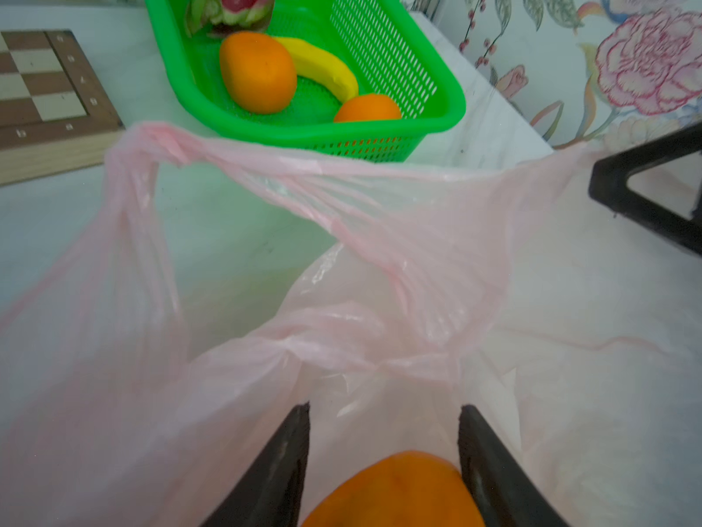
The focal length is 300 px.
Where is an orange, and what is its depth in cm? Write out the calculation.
Location: (255, 61)
Edge pixels: (223, 78), (294, 65)
Span in the image = √((294 − 223)² + (78 − 65)²) = 72 px
True span ≈ 7.3 cm
Distance from the camera = focal length × true span / span in the image = 300 × 7.3 / 72 = 30.4 cm
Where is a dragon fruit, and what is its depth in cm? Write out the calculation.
Location: (238, 20)
Edge pixels: (185, 18), (270, 18)
Span in the image = 270 − 185 = 85 px
True span ≈ 9.3 cm
Distance from the camera = focal length × true span / span in the image = 300 × 9.3 / 85 = 32.8 cm
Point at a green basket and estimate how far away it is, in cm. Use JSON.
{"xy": [369, 31], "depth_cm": 38.8}
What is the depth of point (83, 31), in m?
0.306
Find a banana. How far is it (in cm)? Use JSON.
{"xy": [320, 64], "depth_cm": 36.5}
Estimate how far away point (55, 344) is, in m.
0.185
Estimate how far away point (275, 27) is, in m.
0.414
